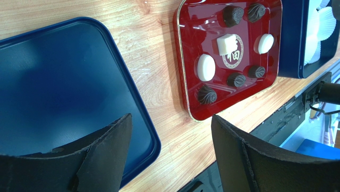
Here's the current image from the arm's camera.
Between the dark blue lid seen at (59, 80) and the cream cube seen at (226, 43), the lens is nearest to the dark blue lid.
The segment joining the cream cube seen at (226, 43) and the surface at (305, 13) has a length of 0.163 meters.
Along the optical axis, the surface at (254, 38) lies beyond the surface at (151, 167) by 0.066 meters.
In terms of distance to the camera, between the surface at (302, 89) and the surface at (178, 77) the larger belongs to the surface at (302, 89).
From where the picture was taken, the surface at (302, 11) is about 0.291 meters away.
